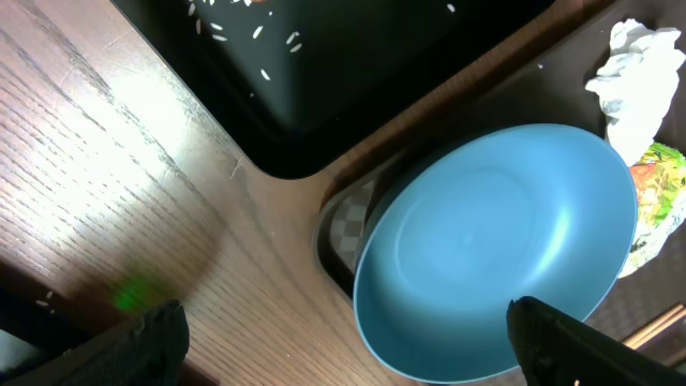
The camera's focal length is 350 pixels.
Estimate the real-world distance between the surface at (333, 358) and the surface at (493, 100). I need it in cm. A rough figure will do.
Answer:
24
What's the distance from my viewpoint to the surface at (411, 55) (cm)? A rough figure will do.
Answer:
20
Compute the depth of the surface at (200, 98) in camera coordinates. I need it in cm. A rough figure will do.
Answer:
16
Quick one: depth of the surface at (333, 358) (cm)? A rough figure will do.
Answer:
30
